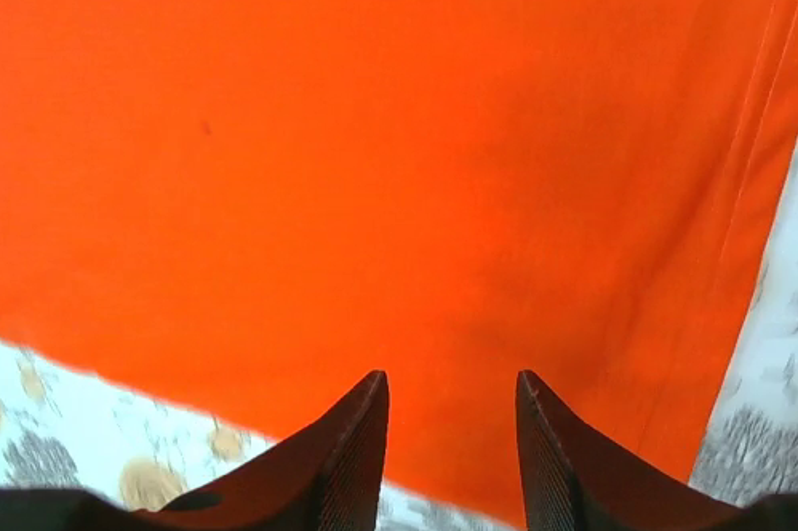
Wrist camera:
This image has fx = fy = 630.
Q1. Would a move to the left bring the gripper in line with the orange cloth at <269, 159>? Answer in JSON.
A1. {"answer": true}

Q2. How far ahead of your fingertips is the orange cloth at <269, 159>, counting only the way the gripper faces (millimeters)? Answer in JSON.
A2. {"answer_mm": 97}

